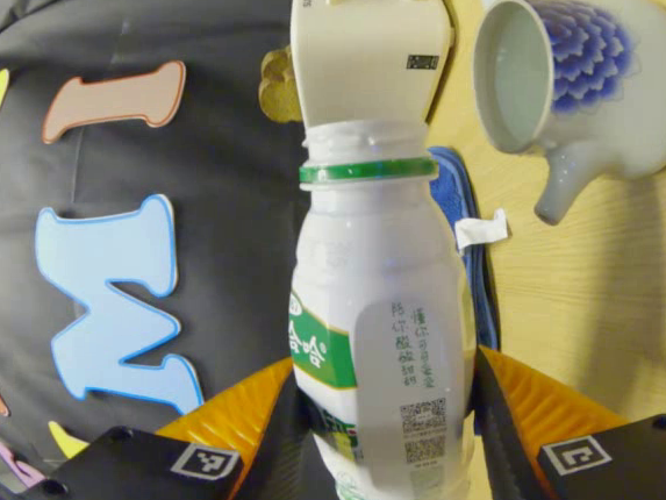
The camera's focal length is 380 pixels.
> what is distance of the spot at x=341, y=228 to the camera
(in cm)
approx. 9.4 cm
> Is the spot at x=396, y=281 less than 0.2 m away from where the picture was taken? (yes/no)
yes
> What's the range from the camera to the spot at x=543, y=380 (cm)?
approx. 9.9 cm
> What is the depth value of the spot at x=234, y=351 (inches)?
approx. 19.5 in
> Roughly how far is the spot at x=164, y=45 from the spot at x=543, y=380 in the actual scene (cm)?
approx. 70.6 cm
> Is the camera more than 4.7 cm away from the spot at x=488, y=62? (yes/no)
yes
